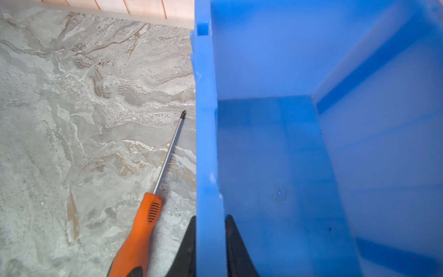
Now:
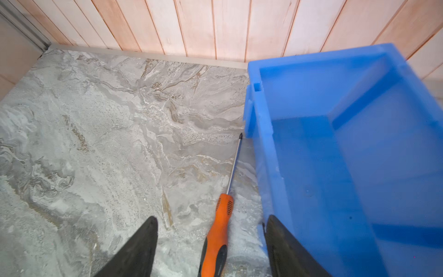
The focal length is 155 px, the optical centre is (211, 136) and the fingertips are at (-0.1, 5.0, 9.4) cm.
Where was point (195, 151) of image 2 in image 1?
[121, 135]
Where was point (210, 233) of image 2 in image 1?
[120, 251]
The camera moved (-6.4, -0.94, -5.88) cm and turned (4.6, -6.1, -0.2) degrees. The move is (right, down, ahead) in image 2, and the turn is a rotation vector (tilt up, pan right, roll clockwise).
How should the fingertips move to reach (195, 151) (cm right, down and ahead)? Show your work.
Match in image 1: (121, 135)
Lens distortion: small
Corrected for the turn = (121, 135) rotated by (-4.6, 6.1, 0.2) degrees = (142, 147)
Shift in x = 142 - 195 = -53 px
Pixels from centre = 142 - 211 = -69 px
Depth = (focal length * move right - pixels from centre * move ahead) / shift = (155 * (-6.4) - (-69) * (-5.88)) / (-53) = (-992 - 405.72) / (-53) = -1397.72 / (-53) = 26.4 cm
Right of the camera = (x - centre x) * depth / focal length = (195 - 211) * 26.4 / 155 = -2.7 cm
Down from the camera = (y - centre y) * depth / focal length = (151 - 136) * 26.4 / 155 = 2.6 cm
Offset = (right, down, depth) - fingertips = (-2.7, 2.6, 26.4) - (-0.1, 5.0, 9.4) = (-2.6, -2.4, 17.0) cm
If I closed now, would that point be between the fingertips? no
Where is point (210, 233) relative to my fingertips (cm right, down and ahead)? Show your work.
Match in image 1: (120, 251)
Lens distortion: small
Corrected for the turn = (120, 251) rotated by (-4.6, 6.1, 0.2) degrees = (136, 264)
Shift in x = 136 - 210 = -74 px
Pixels from centre = 136 - 211 = -75 px
Depth = (focal length * move right - pixels from centre * move ahead) / shift = (155 * (-6.4) - (-75) * (-5.88)) / (-74) = (-992 - 441) / (-74) = -1433 / (-74) = 19.4 cm
Right of the camera ≈ 0.0 cm
Down from the camera ≈ 11.5 cm
Offset = (right, down, depth) - fingertips = (0.0, 11.5, 19.4) - (-0.1, 5.0, 9.4) = (0.1, 6.5, 10.0) cm
If I closed now, would that point be between the fingertips? no
